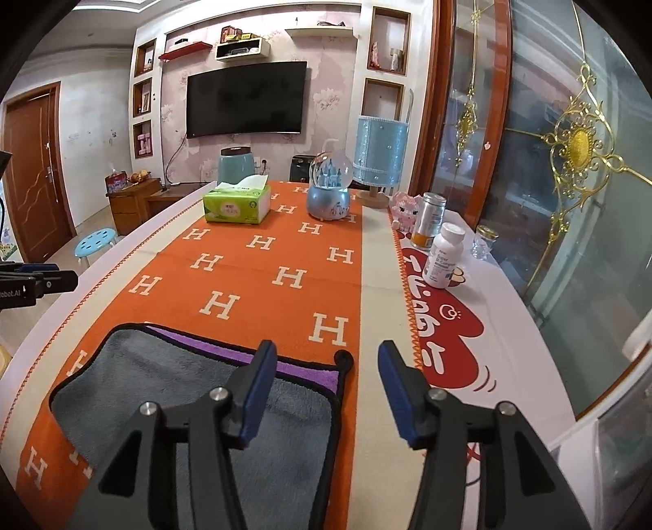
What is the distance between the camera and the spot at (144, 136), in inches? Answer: Close to 67.3 in.
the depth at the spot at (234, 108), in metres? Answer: The camera is 1.596 m from the spot at (234, 108).
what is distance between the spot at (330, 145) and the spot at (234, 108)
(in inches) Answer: I get 67.1 in.
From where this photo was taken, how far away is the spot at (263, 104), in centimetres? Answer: Around 158.0 cm.
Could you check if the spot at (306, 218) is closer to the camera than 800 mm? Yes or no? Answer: yes
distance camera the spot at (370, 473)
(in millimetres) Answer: Depth: 163 mm.
